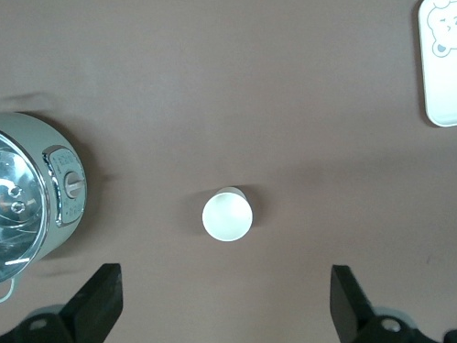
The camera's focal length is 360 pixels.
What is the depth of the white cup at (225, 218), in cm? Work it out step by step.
Physical size ~ 7.8 cm
Opposite edges: (210, 234), (245, 198)
Apparent size = sqrt((245 - 210)**2 + (234 - 198)**2) = 50 px
Depth = focal length * physical size / apparent size = 360 * 7.8 / 50 = 56.2 cm
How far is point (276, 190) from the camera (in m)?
0.625
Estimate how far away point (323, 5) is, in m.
0.585
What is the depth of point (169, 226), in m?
0.632
